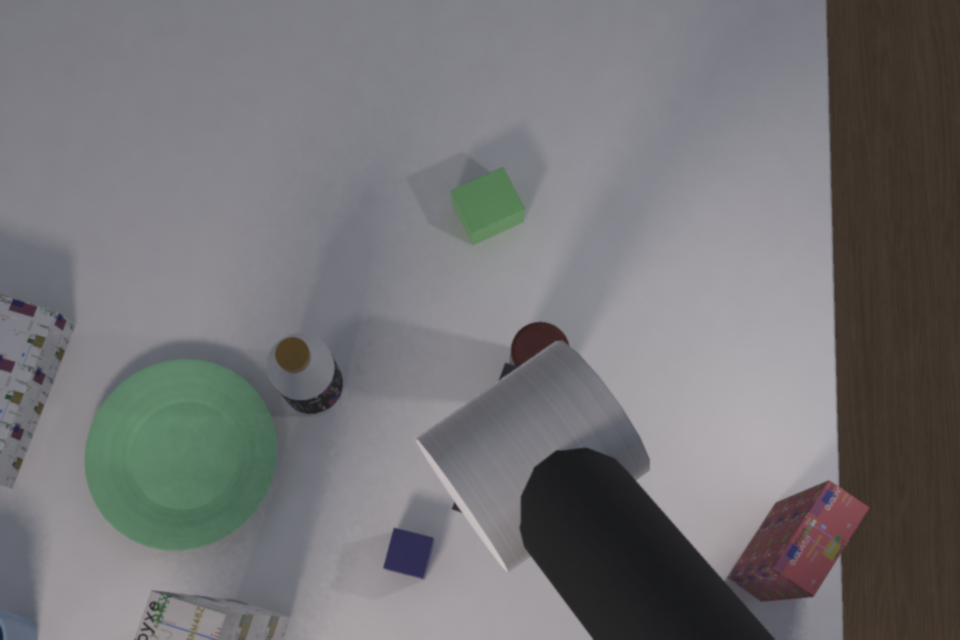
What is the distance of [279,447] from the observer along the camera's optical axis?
1.20 m

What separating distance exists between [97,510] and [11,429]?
0.11 meters

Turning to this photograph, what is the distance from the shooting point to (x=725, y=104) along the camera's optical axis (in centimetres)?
129.3

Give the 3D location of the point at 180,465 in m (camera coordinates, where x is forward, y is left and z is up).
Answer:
(1.194, 0.292, -0.142)

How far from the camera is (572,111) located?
1.29 meters

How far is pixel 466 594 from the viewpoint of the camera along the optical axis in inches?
46.02

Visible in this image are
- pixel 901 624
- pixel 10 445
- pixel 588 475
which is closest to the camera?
pixel 588 475

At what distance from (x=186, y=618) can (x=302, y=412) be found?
35.4 centimetres

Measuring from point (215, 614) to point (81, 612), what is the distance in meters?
0.36

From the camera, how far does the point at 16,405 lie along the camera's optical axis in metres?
1.15

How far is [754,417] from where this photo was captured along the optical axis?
3.974 feet

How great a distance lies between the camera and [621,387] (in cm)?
121.8

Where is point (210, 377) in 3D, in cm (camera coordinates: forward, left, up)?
(120.4, 26.5, -5.7)

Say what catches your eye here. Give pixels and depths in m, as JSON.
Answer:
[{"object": "box", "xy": [798, 543], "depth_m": 0.996}, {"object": "cube", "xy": [409, 553], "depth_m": 1.140}]

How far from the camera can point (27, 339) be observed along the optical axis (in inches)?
45.94

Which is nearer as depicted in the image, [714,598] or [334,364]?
[714,598]

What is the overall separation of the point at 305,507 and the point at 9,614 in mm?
281
